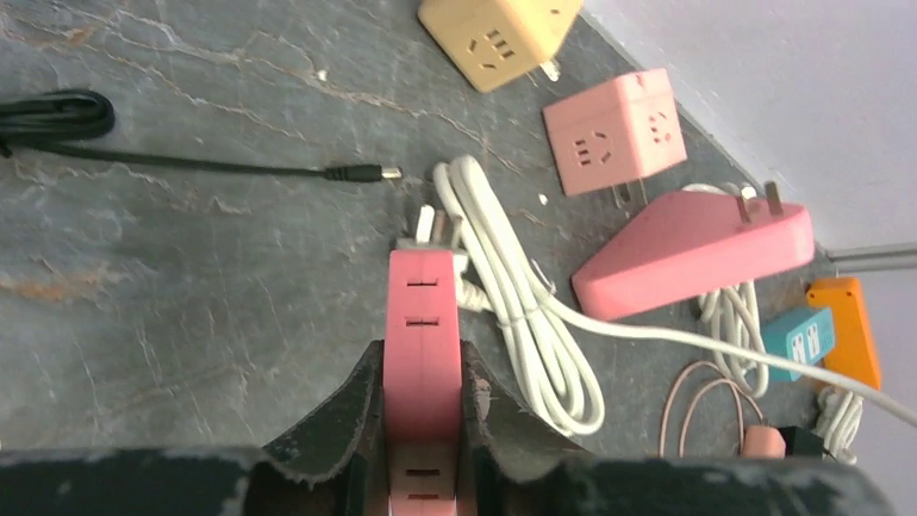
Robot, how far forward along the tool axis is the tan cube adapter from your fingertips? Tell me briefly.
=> 17.7 cm from the fingertips.
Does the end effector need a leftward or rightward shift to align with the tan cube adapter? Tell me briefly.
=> My answer: right.
